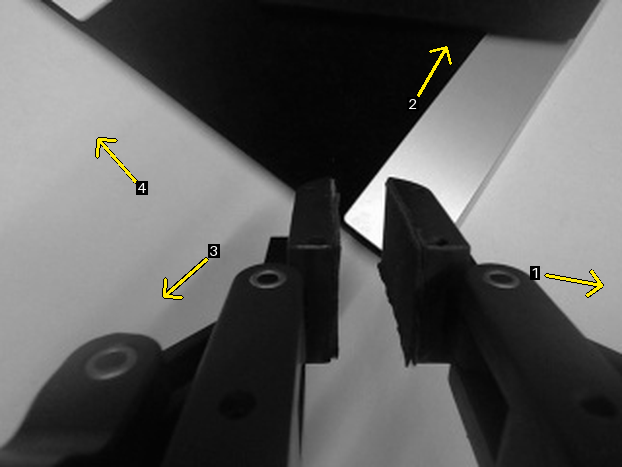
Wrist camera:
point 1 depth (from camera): 13.7 cm
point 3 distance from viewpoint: 11.8 cm
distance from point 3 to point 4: 5.3 cm
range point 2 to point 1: 10.1 cm
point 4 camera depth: 13.0 cm
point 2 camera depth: 15.6 cm
